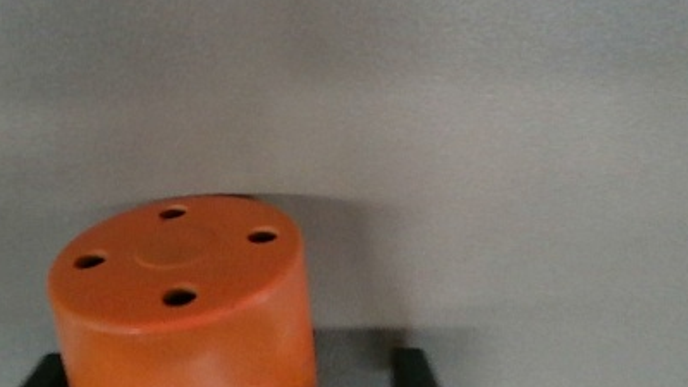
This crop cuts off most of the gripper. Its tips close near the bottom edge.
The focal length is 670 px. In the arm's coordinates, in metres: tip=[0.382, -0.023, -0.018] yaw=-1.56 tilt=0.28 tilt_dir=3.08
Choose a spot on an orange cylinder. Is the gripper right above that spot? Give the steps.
Orange cylinder: at (179, 298)
Where the gripper would land: (237, 376)
Offset right in the image ~ -0.004 m
Offset up in the image ~ 0.052 m
Image right, in the arm's axes = (cos(yaw), sin(yaw)) = (cos(-1.56), sin(-1.56)) = (0.011, -1.000)
Image up, in the arm's axes = (-sin(yaw), cos(yaw)) = (1.000, 0.011)
Move = offset right * image right + offset up * image up = -0.004 * (0.011, -1.000) + 0.052 * (1.000, 0.011) = (0.052, 0.005) m
Goal = tip + move = (0.382, -0.023) + (0.052, 0.005) = (0.434, -0.018) m
Length of the move = sqrt(0.052**2 + 0.005**2) = 0.052 m
Lined up (within 0.02 m)? 0.052 >= 0.02, so no
